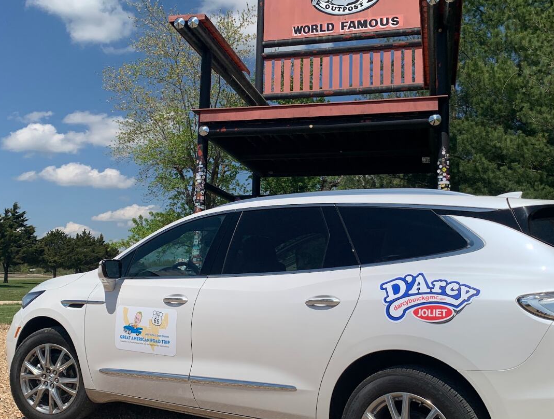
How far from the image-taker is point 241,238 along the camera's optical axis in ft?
12.3

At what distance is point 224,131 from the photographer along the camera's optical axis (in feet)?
22.7

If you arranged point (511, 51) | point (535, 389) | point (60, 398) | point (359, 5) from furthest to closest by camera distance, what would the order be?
1. point (511, 51)
2. point (359, 5)
3. point (60, 398)
4. point (535, 389)

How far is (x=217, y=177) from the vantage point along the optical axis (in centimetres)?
2472

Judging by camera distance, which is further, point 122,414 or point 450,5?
point 450,5

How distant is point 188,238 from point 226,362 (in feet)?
3.40

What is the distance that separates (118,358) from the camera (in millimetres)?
3957

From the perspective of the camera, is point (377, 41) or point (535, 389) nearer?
point (535, 389)

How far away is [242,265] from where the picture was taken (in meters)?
3.63

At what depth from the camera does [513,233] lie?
277 cm

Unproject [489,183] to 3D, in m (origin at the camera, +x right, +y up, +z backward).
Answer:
(5.04, 0.62, -13.36)

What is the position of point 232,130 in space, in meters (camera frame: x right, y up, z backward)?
(-0.53, 0.95, -6.89)

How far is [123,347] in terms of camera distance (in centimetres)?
394

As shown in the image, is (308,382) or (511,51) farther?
(511,51)

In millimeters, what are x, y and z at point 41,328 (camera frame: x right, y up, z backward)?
(-1853, -938, -4532)

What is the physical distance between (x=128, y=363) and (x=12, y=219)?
2270 inches

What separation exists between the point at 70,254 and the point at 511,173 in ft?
189

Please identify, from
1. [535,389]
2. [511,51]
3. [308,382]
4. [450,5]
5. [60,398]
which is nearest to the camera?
[535,389]

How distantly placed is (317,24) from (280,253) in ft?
20.3

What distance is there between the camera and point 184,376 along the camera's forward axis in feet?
11.8

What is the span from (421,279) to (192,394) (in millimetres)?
1682

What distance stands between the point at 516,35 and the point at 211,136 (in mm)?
9523

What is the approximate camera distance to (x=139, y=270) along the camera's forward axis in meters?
4.12
